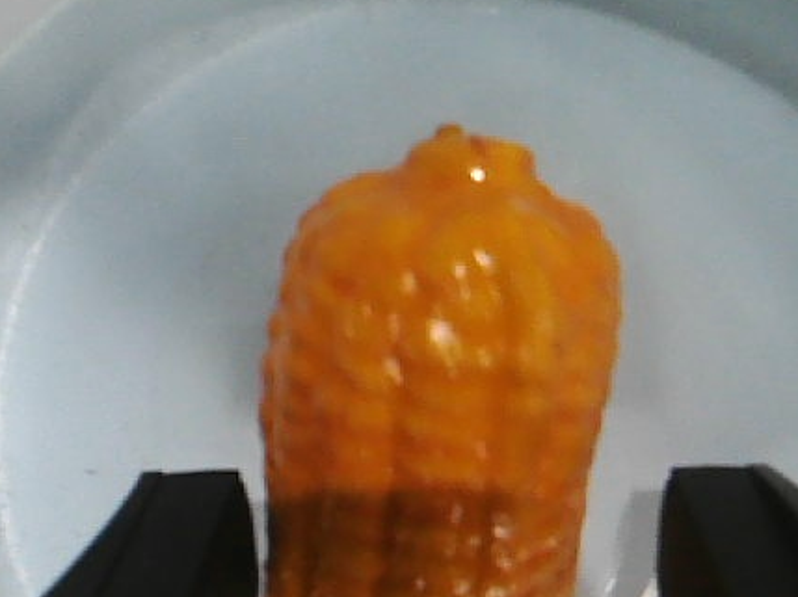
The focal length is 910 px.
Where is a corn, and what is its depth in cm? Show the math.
Pixel: (438, 361)
Endpoints: (264, 433), (588, 467)
Span in the image = √((588 - 264)² + (467 - 433)²) = 326 px
Physical span ≈ 3.9 cm
Distance from the camera = focal length × physical span / span in the image = 910 × 3.9 / 326 = 10.9 cm
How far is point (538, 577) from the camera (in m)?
0.110
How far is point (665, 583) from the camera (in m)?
0.111
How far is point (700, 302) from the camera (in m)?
0.140
